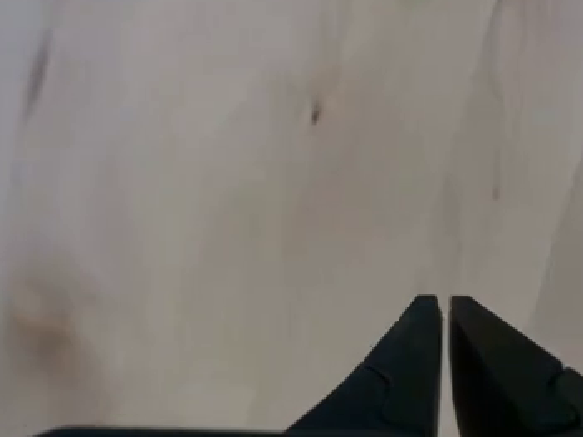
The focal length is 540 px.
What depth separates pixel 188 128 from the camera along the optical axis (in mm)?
185

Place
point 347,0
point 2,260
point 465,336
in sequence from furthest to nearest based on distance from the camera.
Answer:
point 2,260 → point 347,0 → point 465,336

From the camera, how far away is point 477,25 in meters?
0.174

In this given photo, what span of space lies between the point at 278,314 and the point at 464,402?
0.116m

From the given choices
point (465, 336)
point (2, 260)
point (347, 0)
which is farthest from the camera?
point (2, 260)

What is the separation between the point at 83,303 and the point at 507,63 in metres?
0.167

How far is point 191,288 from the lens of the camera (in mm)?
195

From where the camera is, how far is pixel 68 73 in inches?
7.20

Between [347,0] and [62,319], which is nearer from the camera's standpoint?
[347,0]

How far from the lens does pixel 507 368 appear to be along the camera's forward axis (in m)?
0.069

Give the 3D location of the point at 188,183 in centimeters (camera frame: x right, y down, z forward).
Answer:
(-3.3, -1.2, 18.8)

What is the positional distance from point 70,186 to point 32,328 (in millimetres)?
52

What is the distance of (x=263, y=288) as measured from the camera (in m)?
0.194

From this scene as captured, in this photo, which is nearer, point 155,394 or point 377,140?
point 377,140

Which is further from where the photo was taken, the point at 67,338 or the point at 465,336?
the point at 67,338

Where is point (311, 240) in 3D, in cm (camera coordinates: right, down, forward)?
(0.8, 0.8, 19.0)

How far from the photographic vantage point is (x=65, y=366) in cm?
20.2

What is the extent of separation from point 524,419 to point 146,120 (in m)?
0.156

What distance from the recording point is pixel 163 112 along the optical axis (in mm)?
184

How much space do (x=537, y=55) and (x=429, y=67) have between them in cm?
3.8

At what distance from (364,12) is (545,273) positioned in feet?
0.374

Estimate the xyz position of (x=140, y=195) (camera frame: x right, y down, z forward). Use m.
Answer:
(-0.049, -0.008, 0.189)

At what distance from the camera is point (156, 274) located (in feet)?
0.638
